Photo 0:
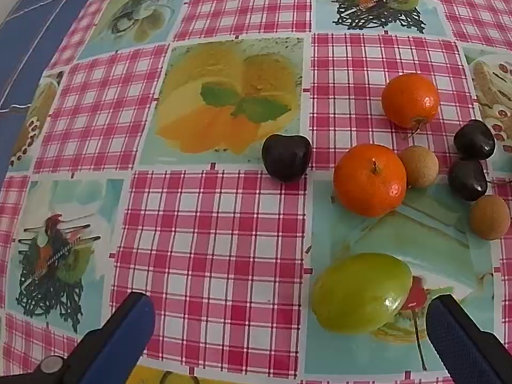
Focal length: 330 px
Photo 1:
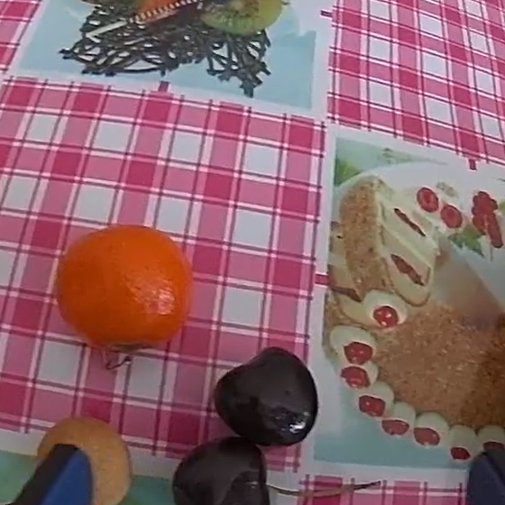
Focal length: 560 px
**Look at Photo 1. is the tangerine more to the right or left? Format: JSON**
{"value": "left"}

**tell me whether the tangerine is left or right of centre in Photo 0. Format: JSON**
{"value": "right"}

